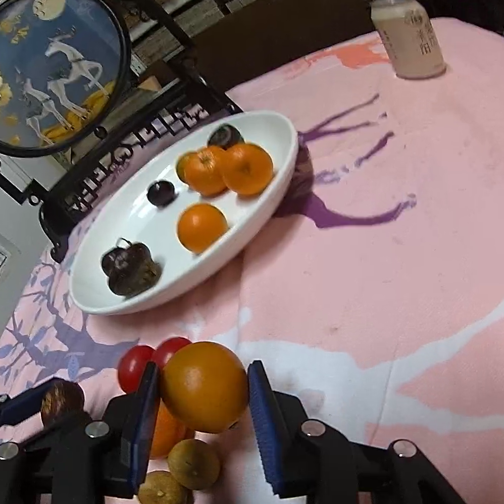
<question>If you slide a card upward over the picture from the bottom, which of the orange at (203, 382) or the round deer painting disappears later?</question>
<answer>the round deer painting</answer>
<question>If the lens is focused on the orange at (203, 382), should I tell the photographer to turn the focus farther or nearer to sharpen the round deer painting?</question>
<answer>farther</answer>
<question>If this image were a map with north pointing down, which of the round deer painting or the orange at (203, 382) would lie further north?</question>
<answer>the orange</answer>
<question>When shrinking the frame from the left edge only, which survives the crop longest, the round deer painting or the orange at (203, 382)?</question>
<answer>the orange</answer>
<question>One statement says the round deer painting is right of the image centre; another says it is left. Which should be rejected, the second or the first?</question>
<answer>the first</answer>
